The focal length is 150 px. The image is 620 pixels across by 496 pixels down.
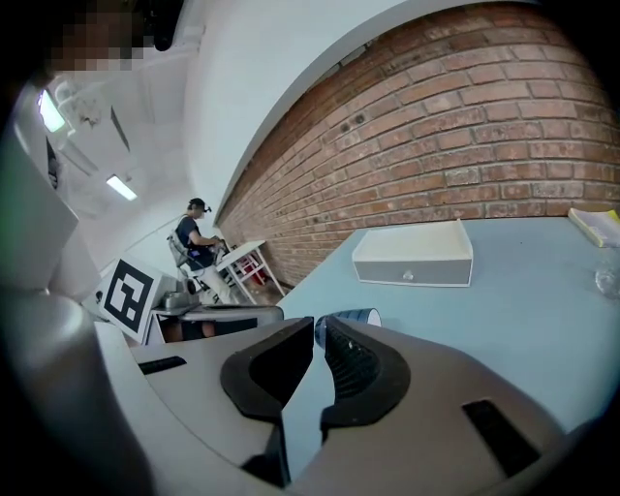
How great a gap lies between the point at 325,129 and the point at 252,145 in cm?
48.4

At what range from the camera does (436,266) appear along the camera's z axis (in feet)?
0.719

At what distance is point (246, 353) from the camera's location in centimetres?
5.7

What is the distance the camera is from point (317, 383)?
0.179 metres

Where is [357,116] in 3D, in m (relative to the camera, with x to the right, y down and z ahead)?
(0.150, -0.481, 0.418)

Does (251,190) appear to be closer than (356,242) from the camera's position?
No

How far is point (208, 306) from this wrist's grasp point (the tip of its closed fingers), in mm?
130

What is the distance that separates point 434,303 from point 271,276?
1.721 metres

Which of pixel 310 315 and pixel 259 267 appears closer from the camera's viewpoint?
pixel 310 315

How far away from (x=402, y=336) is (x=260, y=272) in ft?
7.970

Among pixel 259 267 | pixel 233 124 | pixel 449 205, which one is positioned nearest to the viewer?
pixel 449 205

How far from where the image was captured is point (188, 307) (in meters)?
0.115

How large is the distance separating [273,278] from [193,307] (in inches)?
67.03

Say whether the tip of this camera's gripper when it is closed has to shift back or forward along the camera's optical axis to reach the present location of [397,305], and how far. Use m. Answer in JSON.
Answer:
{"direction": "forward", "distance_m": 0.143}

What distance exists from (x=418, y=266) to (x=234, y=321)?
297mm

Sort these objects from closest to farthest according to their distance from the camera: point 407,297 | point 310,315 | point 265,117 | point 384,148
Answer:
1. point 407,297
2. point 310,315
3. point 384,148
4. point 265,117

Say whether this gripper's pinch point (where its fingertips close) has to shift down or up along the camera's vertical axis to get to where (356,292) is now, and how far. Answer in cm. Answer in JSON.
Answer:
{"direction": "down", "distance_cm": 5.1}

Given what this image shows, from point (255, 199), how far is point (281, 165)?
1.890ft

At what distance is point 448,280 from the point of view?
21.4 centimetres

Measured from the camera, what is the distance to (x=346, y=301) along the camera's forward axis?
320 mm

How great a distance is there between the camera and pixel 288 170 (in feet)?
2.628

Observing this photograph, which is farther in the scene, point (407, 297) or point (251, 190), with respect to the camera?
point (251, 190)

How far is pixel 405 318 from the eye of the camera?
0.218 meters

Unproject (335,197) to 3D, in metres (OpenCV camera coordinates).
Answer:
(0.092, -0.250, 0.688)

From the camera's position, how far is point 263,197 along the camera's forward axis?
1.140 meters

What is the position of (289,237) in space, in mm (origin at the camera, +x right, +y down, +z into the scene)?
(-229, -87, 1200)

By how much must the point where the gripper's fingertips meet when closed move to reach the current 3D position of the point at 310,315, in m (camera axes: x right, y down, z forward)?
(-0.008, 0.105, 0.221)
